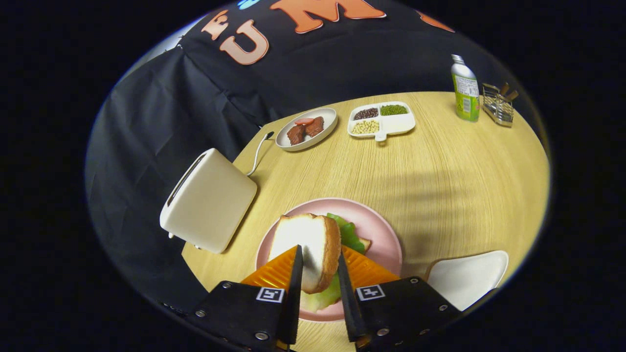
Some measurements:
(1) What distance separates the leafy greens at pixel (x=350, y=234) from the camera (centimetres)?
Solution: 18.2 cm.
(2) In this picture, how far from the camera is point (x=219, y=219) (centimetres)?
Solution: 28.0 cm.
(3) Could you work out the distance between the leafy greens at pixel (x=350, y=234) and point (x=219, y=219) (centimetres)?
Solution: 26.1 cm.
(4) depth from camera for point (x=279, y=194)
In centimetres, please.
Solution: 34.1 cm.
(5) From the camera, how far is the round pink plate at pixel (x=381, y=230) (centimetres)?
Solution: 17.0 cm.
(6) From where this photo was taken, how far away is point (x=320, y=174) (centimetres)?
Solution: 32.3 cm.
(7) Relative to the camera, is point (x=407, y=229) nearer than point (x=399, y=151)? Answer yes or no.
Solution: Yes.
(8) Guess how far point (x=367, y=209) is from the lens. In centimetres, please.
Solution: 18.4 cm.
